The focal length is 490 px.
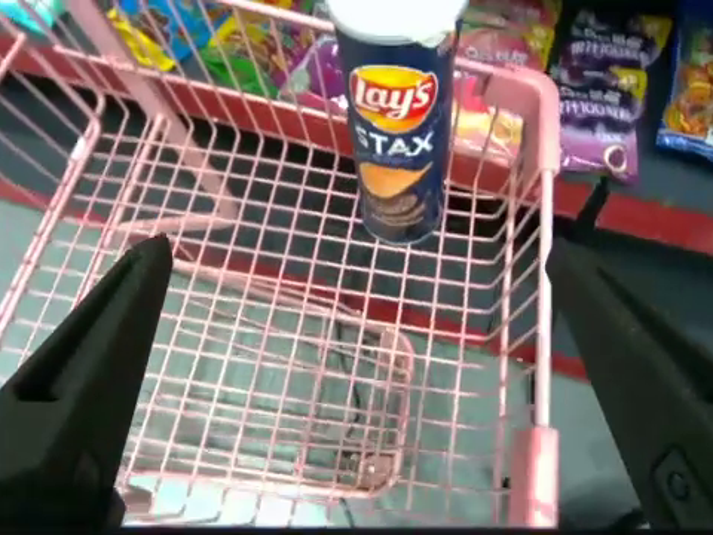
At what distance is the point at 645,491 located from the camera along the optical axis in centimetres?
9.0

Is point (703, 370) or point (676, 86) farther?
point (676, 86)

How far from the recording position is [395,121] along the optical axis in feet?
0.899

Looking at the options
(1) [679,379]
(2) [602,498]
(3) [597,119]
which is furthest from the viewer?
(2) [602,498]

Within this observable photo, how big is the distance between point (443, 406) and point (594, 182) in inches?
22.01

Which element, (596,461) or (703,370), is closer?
(703,370)

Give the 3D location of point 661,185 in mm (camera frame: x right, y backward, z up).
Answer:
(334, -545, 90)

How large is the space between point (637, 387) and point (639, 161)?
0.552m

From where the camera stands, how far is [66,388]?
7.8cm

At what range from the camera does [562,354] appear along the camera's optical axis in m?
0.904

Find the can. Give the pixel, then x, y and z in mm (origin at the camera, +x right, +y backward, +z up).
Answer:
(400, 127), at (25, -279, 80)

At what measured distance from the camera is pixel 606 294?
104mm

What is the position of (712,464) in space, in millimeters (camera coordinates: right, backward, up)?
(52, -73, -29)

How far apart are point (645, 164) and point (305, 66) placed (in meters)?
0.405

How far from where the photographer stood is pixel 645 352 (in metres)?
0.090

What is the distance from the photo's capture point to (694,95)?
0.558 meters

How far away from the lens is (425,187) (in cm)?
33.6

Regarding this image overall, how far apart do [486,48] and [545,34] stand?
0.095m
